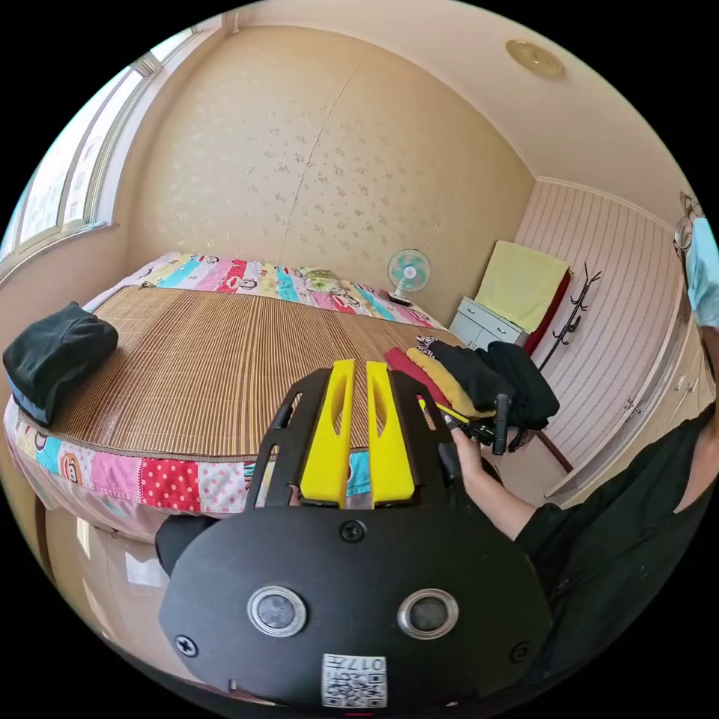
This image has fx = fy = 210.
Input: the depth at the surface at (209, 210)?
Output: 1.04 m
Input: From where the camera sits, does the surface at (479, 251) lie nearer than the surface at (413, 201)? True or false?
Output: False
Input: Tell me how far into the scene the surface at (443, 222) sits, measured from the camera.
Output: 1.66 m
